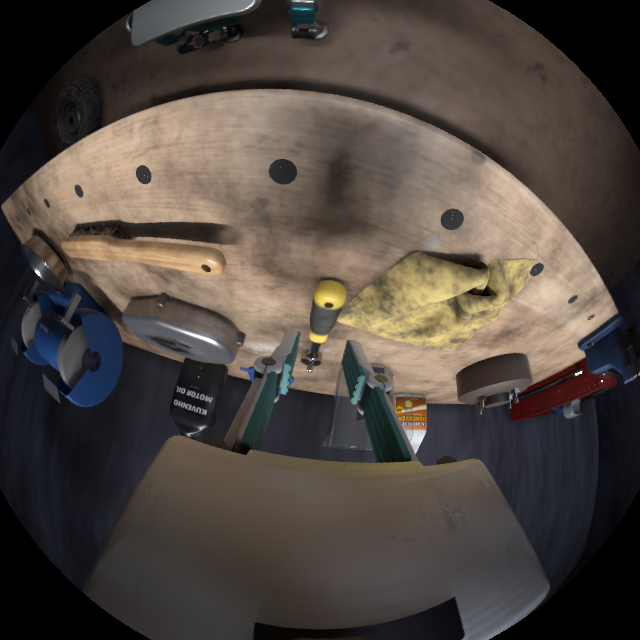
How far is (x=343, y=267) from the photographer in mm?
183

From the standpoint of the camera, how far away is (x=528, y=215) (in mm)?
97

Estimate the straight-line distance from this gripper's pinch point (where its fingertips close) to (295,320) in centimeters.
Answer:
10.8

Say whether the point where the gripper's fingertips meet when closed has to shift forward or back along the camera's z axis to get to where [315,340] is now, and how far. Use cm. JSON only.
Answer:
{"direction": "forward", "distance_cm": 9.5}

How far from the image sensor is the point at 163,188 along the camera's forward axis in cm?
12.0

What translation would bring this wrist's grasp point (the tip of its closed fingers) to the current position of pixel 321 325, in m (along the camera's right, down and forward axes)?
(0.000, -0.024, 0.056)

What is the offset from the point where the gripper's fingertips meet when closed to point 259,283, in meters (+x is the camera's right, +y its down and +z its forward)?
(-0.063, -0.067, 0.045)

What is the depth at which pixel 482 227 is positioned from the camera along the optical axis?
0.121m

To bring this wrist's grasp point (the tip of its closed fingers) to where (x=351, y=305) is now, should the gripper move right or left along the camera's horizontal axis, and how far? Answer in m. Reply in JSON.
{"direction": "right", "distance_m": 0.032}

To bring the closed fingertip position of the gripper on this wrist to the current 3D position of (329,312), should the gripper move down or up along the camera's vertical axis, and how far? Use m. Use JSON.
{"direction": "up", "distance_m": 0.037}

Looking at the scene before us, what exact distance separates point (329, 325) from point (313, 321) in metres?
0.017

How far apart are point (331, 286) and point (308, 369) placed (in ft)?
0.589

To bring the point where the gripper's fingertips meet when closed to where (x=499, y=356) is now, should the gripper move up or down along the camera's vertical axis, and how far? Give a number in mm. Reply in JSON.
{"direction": "down", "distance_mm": 34}

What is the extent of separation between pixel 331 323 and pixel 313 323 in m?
0.020

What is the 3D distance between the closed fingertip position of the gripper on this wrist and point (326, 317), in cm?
5.3

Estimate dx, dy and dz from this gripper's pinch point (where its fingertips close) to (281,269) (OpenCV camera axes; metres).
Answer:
(-0.037, -0.076, 0.024)

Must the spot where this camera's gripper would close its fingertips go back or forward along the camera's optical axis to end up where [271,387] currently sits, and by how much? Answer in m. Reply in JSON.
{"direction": "back", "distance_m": 0.065}

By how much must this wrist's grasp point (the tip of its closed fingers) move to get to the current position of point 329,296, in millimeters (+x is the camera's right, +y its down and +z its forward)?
(7, -50, 16)

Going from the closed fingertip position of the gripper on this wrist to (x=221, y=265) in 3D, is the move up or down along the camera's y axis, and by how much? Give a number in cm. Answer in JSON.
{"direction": "up", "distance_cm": 6.9}

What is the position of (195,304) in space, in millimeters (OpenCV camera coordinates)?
(-171, -21, 266)
